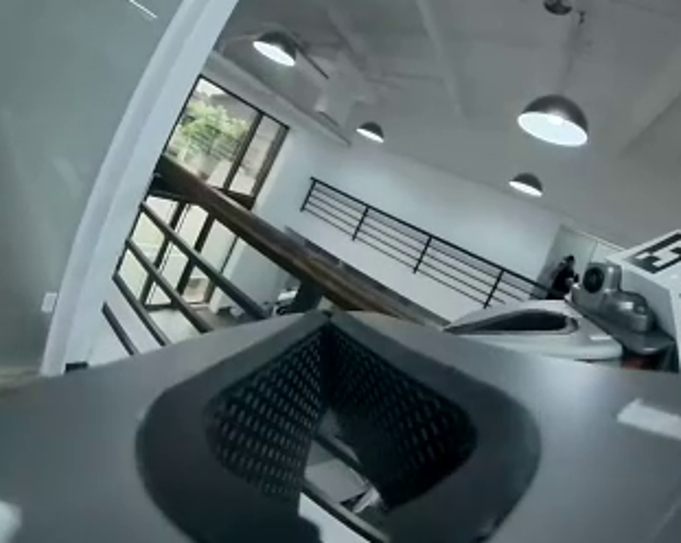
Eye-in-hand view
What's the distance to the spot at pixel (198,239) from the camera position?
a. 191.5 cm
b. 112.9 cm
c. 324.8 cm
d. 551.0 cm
d. 551.0 cm
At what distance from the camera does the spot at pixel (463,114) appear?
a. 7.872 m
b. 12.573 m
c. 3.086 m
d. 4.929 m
d. 4.929 m
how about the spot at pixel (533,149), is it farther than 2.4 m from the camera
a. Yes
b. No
a. Yes
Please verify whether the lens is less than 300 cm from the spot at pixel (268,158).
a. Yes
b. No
b. No
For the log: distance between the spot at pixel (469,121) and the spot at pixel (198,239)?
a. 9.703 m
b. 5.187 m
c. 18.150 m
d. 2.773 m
b. 5.187 m
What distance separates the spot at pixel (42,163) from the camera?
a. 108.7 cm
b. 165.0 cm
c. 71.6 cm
c. 71.6 cm
